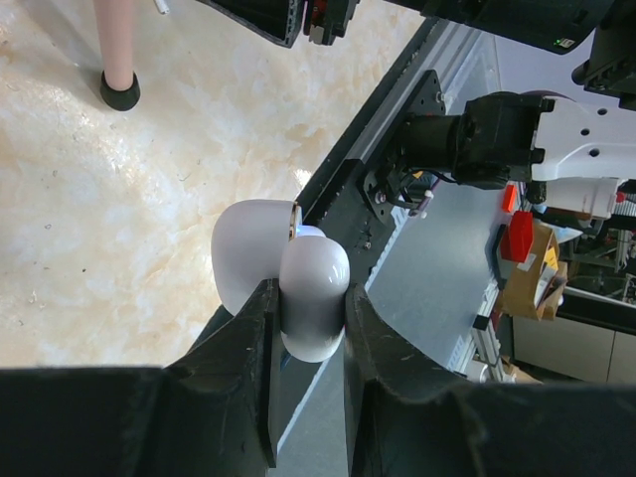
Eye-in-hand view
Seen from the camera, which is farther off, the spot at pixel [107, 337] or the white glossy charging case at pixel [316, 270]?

spot at pixel [107, 337]

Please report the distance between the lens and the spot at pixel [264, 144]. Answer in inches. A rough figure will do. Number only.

13

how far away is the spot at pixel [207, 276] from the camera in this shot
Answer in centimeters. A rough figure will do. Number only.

32

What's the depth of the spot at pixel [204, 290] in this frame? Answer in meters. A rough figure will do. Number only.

0.32

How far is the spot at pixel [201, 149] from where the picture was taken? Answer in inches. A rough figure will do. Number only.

12

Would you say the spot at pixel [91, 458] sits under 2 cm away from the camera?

No.

